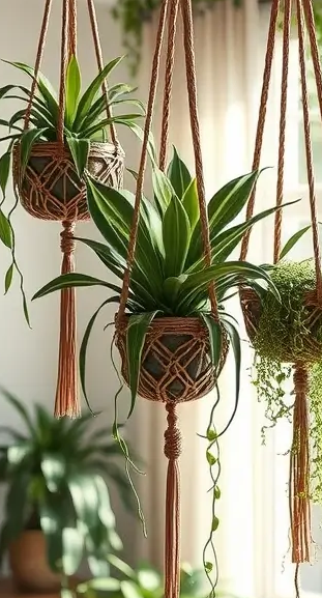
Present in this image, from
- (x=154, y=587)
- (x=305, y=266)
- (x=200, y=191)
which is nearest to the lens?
(x=200, y=191)

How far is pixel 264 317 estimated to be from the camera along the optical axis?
1.50 meters

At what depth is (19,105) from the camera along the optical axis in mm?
5219

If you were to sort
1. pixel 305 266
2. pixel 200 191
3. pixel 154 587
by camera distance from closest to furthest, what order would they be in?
1. pixel 200 191
2. pixel 305 266
3. pixel 154 587

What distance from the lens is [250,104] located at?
194 inches

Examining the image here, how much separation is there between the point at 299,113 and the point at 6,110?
1209 millimetres

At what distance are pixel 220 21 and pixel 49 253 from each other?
1.21m

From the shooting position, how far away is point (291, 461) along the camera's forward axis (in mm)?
1531

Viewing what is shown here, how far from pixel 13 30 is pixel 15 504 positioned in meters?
1.93

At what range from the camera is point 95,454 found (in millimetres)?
5321

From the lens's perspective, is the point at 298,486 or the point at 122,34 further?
the point at 122,34

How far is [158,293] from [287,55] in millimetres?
377

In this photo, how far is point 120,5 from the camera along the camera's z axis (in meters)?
5.36

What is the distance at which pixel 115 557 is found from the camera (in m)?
5.18

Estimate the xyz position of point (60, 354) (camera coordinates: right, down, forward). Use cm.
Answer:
(-14, 8, 169)

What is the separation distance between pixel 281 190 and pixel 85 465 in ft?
10.9

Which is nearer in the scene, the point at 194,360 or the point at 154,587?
the point at 194,360

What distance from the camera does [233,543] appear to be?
4838 mm

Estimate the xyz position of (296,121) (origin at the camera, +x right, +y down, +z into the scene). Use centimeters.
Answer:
(54, -71, 493)

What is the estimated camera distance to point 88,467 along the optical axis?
16.0 ft

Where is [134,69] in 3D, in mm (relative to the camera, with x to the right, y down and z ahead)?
(-116, -984, 5311)

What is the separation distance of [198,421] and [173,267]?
3577mm

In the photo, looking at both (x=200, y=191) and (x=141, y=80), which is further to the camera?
(x=141, y=80)
